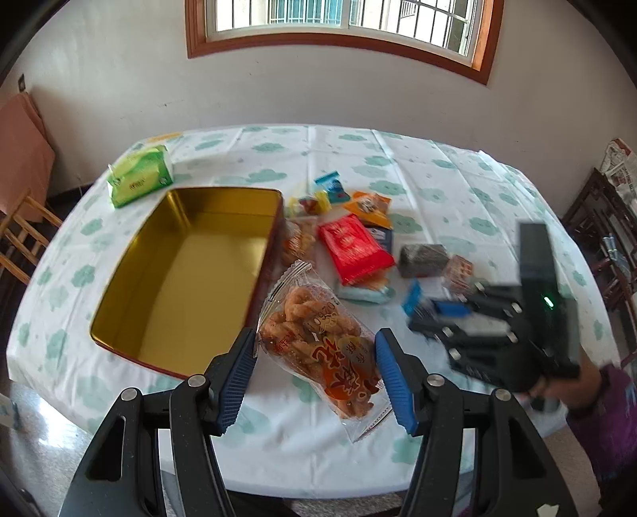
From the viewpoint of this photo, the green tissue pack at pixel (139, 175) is 34cm away.
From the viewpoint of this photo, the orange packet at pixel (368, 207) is 32cm away.
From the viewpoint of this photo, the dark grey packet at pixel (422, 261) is 26cm away.
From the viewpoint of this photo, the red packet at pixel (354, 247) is 27cm away.
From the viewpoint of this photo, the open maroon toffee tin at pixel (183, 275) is 27cm away.
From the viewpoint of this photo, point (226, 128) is 55cm away.
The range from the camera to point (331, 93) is 98cm.
